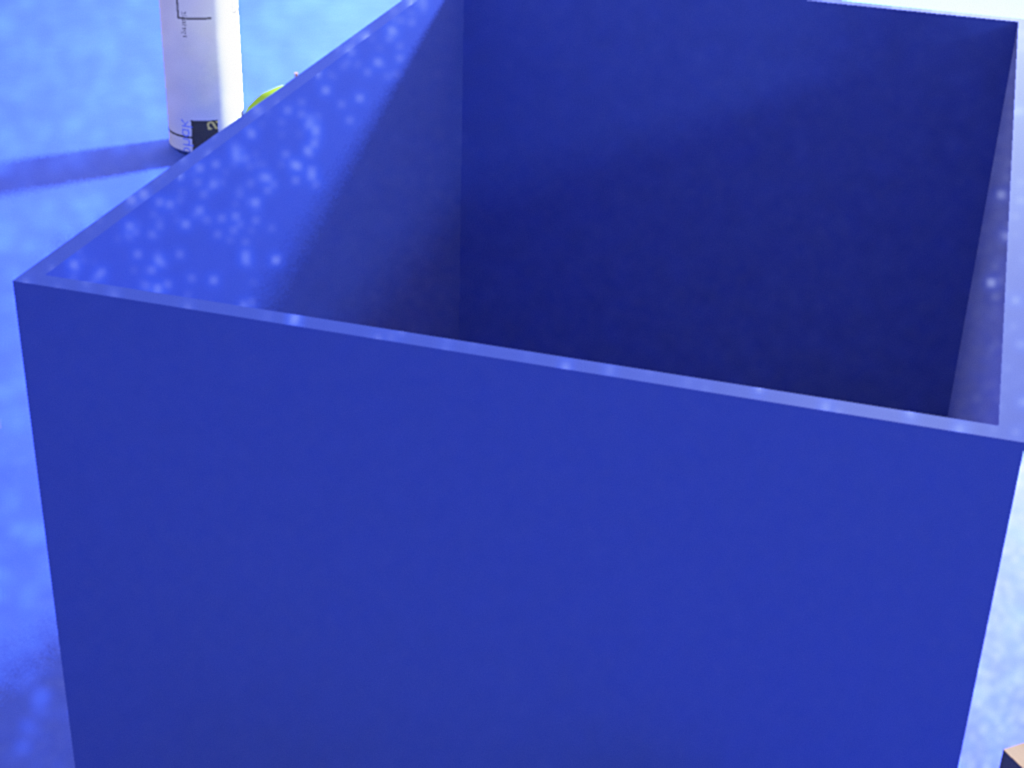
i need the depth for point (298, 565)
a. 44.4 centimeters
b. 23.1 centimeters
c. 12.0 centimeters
a
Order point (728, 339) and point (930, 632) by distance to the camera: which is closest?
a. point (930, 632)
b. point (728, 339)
a
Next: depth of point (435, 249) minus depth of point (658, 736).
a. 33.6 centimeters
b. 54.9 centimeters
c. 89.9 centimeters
a
